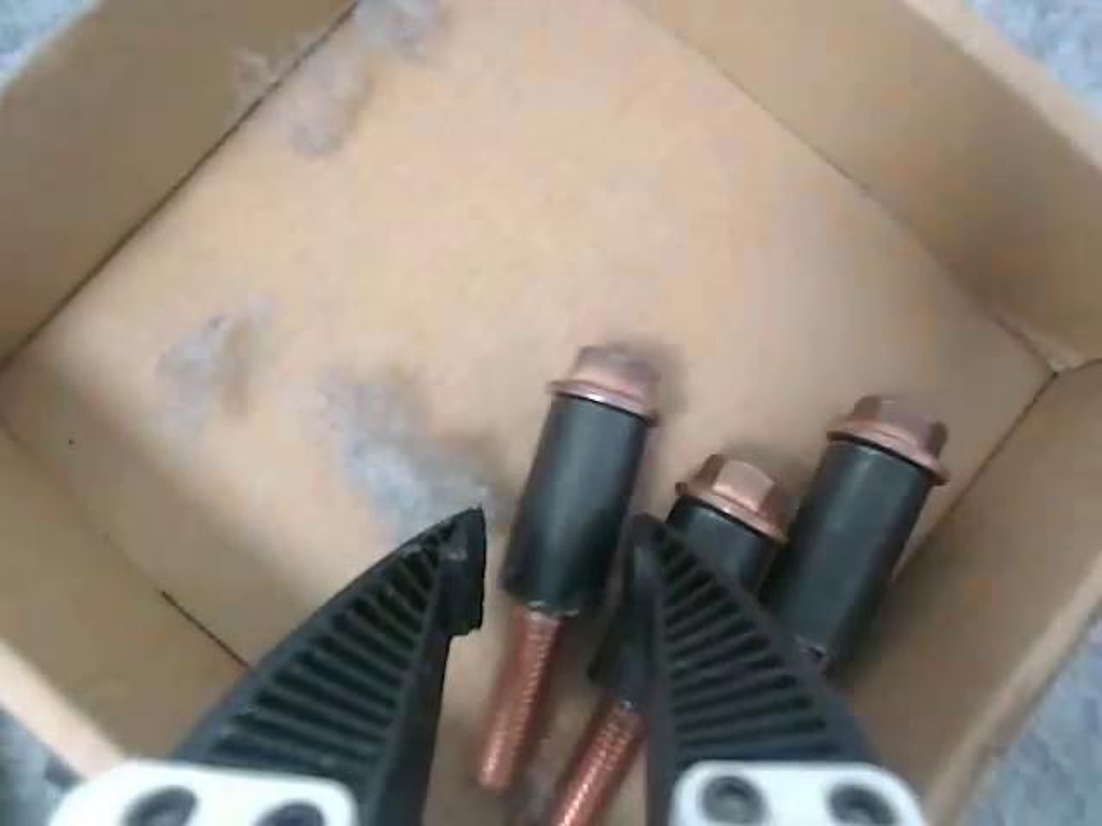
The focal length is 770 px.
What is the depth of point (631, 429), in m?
0.138
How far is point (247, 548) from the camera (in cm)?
14.7
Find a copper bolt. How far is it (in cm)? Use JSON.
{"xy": [534, 632], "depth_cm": 13.6}
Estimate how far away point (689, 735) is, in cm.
8.4
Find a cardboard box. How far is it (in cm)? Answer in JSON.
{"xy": [832, 202], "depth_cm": 16.4}
